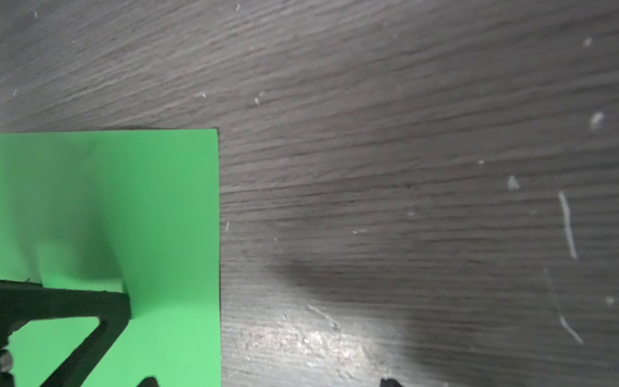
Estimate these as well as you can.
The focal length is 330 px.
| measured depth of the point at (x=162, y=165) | 5.3 inches. |
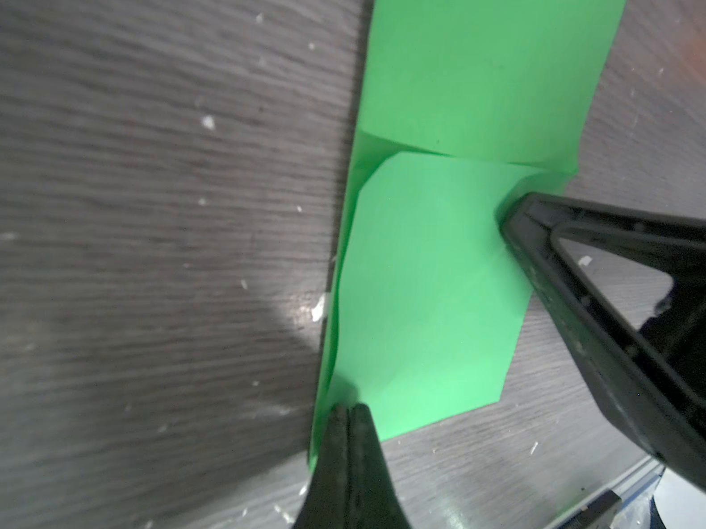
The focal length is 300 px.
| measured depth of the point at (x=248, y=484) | 3.5 inches. |
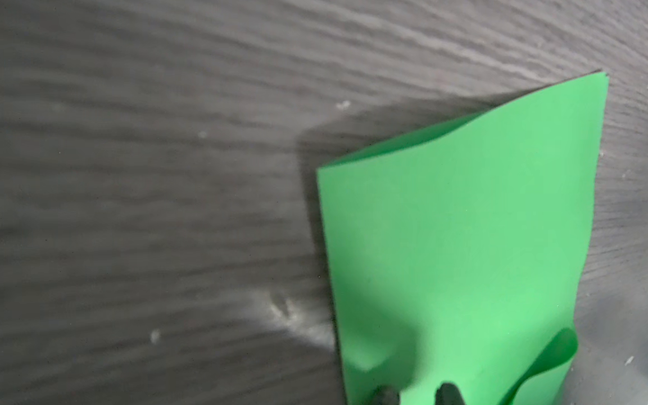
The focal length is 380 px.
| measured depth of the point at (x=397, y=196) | 2.9 inches. |
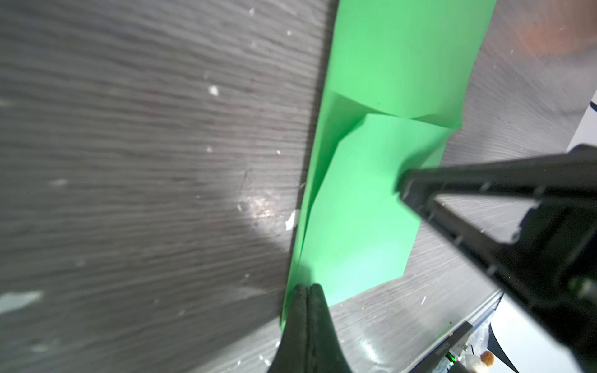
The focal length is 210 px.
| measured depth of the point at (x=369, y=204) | 4.0 inches. |
